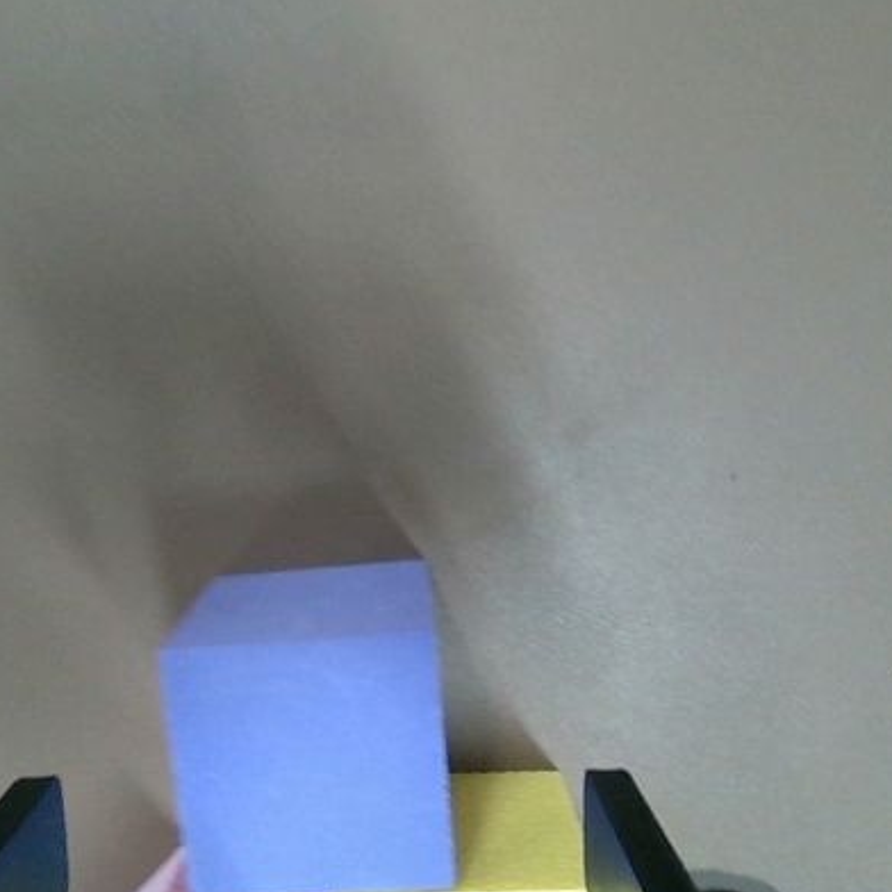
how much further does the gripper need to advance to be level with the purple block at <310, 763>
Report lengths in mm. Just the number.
21
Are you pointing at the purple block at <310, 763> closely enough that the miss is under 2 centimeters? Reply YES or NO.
YES
